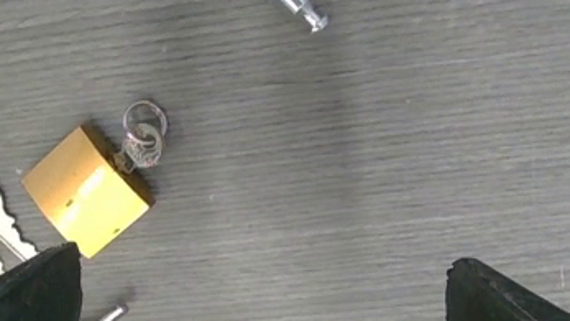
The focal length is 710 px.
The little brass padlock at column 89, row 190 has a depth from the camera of 0.241 meters.
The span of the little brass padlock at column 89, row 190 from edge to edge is 0.034 meters.
